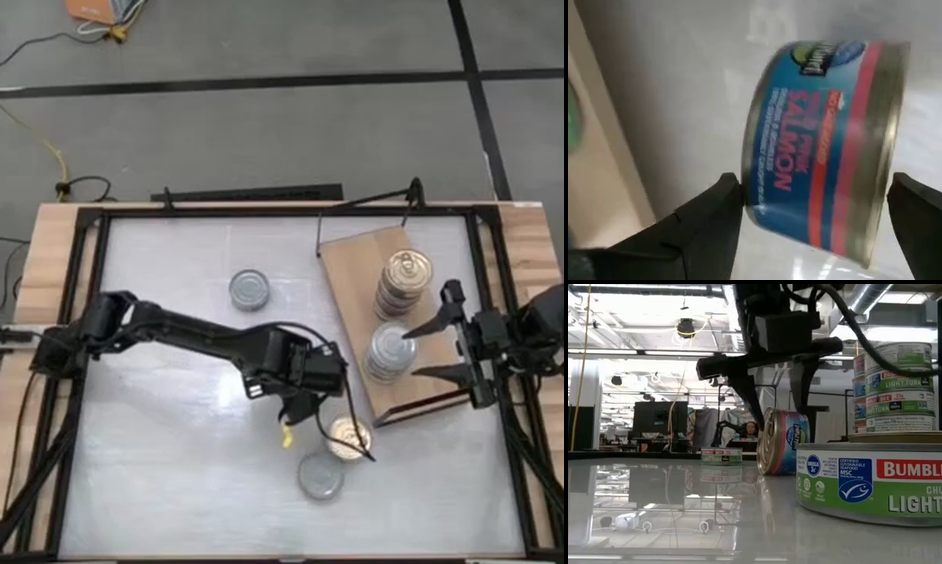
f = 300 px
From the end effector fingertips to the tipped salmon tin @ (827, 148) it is 2.8 cm.
